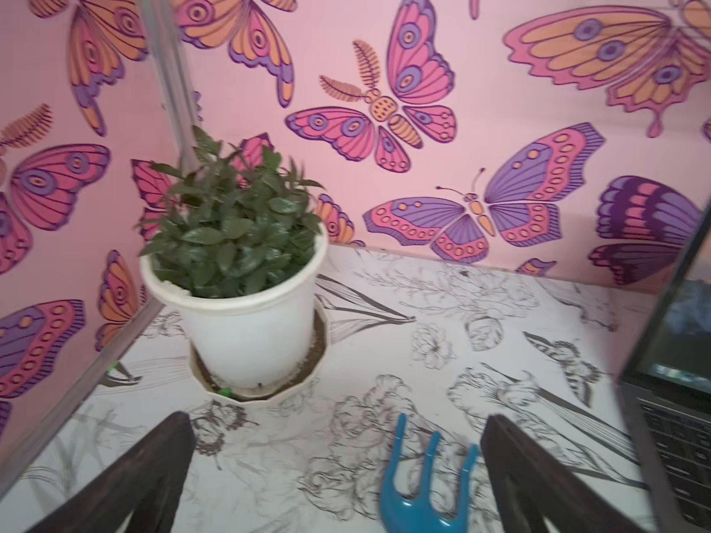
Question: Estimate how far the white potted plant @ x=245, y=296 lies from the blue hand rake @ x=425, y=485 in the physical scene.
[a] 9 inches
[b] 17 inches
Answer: [a] 9 inches

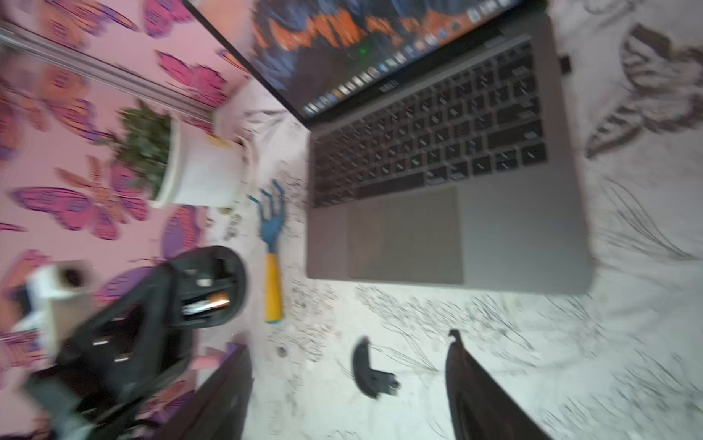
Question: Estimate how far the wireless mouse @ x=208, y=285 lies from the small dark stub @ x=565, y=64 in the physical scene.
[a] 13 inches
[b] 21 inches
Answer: [a] 13 inches

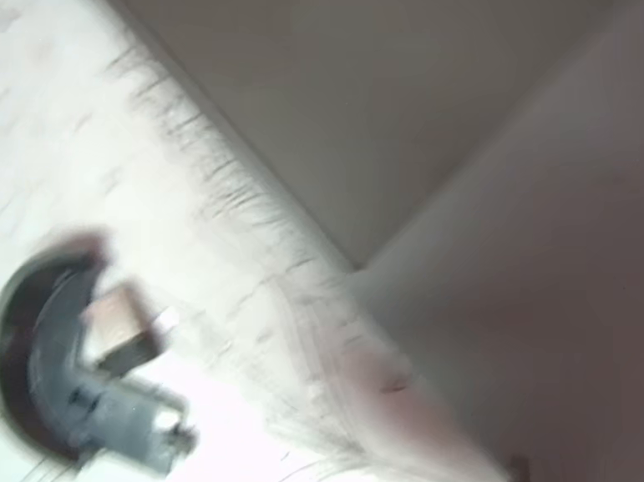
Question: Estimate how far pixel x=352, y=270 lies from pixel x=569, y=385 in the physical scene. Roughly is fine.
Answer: 2 inches

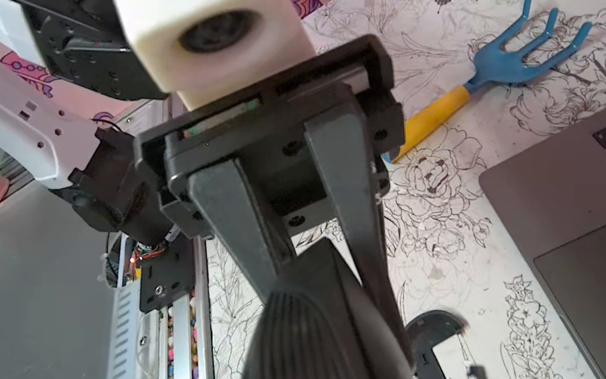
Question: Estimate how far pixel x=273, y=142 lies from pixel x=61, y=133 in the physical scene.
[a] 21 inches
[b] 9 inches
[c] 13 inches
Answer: [c] 13 inches

